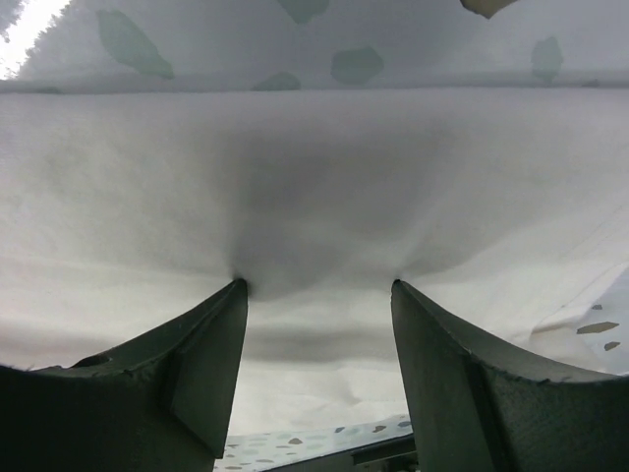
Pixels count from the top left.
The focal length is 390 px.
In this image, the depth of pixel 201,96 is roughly 9.3 centimeters.
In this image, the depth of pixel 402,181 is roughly 11.6 centimeters.
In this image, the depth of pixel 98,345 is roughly 17.9 centimeters.
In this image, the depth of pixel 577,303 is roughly 18.2 centimeters.
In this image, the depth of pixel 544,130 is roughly 10.5 centimeters.
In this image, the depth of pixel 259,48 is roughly 8.6 centimeters.
